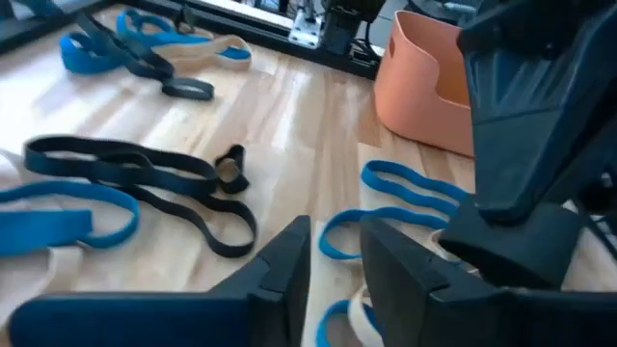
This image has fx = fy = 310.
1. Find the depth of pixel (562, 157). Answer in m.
0.09m
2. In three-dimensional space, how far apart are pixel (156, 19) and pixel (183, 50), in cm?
8cm
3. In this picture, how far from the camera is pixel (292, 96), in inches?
17in
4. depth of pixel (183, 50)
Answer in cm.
42cm
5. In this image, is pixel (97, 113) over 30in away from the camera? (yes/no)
No
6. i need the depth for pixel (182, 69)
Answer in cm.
41cm
